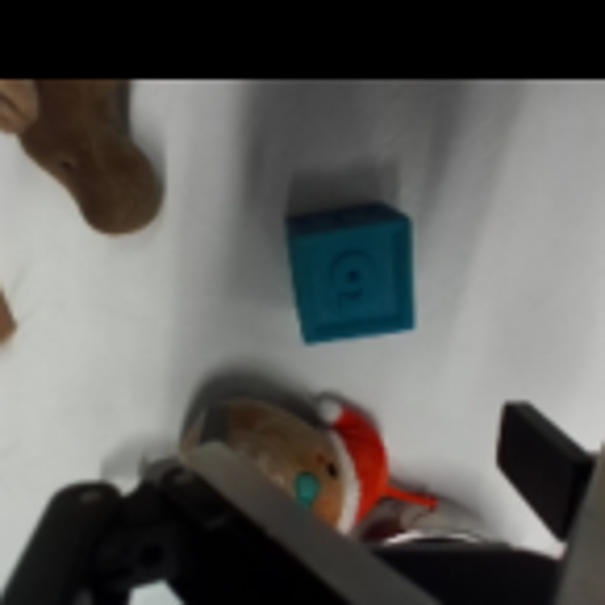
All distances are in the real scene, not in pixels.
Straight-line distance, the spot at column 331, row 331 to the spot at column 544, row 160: 152 millimeters.
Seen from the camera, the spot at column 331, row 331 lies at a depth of 258 millimeters.
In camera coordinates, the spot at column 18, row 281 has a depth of 285 millimeters.
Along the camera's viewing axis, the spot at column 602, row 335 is 327 millimeters out.
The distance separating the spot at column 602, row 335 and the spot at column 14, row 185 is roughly 357 millimeters.
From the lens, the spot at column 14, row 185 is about 271 millimeters away.
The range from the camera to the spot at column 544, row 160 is 293 millimeters.
